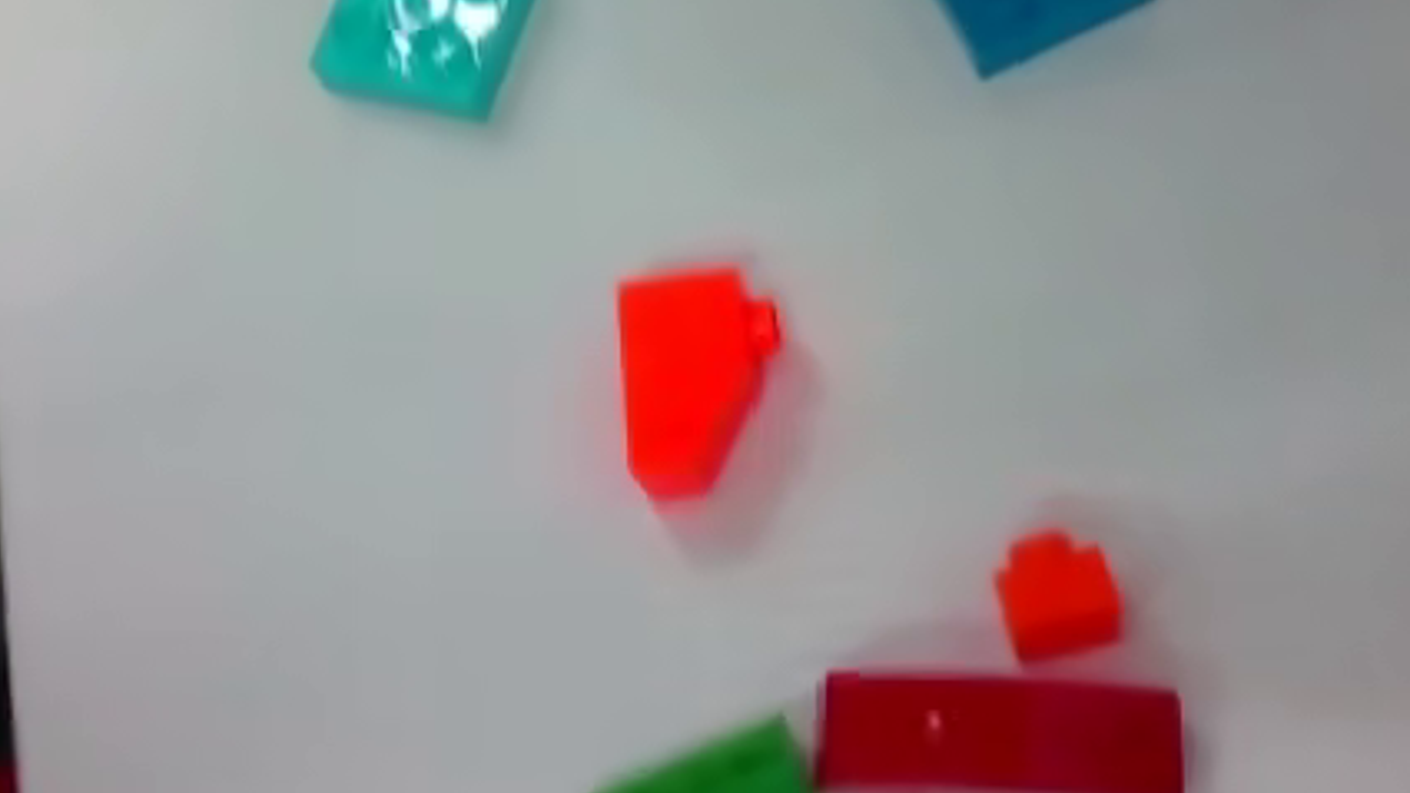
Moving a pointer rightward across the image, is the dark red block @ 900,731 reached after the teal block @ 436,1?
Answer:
yes
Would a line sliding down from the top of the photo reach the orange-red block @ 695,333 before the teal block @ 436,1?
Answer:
no
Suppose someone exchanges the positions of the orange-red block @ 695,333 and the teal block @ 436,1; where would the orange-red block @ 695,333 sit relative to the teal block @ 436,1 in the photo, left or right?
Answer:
left
